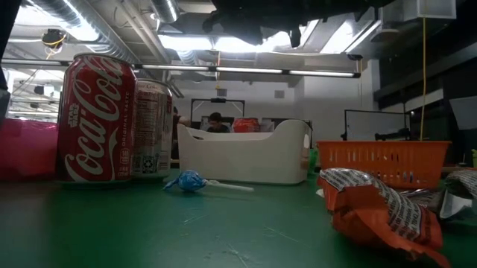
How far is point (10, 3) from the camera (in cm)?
39.7
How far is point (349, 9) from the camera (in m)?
0.49
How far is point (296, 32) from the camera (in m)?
0.56
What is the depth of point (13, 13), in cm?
40.5
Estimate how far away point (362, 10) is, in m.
0.47
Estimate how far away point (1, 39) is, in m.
0.40
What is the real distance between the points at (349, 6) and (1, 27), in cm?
61.2
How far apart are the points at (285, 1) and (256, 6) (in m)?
0.12
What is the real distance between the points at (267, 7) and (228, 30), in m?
0.11
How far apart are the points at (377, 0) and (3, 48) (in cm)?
67.7
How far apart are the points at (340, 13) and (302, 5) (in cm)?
8.0
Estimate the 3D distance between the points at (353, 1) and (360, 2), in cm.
1.3
